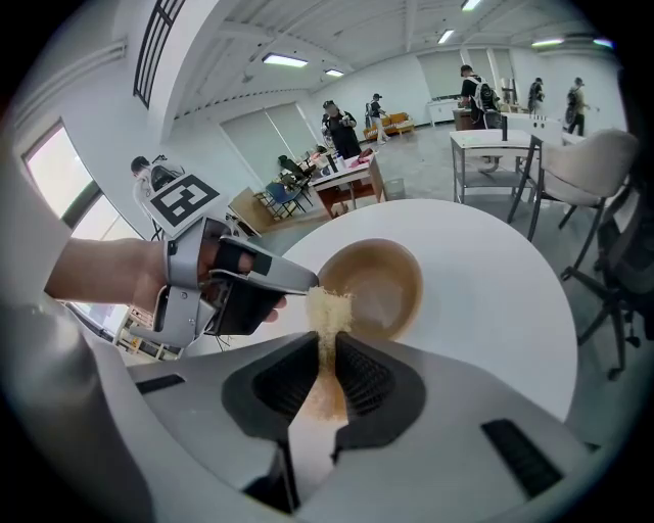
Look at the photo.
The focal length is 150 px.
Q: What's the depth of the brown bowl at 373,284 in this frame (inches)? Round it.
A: Approximately 7 in.
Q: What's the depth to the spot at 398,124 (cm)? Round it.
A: It's about 352 cm away.
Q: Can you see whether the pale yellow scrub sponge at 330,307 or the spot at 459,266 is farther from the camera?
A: The spot at 459,266 is farther.
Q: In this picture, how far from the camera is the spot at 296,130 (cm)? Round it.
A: That's 404 cm.
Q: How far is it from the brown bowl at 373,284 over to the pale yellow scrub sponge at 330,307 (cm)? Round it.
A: Estimated: 8 cm.
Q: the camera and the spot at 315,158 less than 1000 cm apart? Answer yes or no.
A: yes
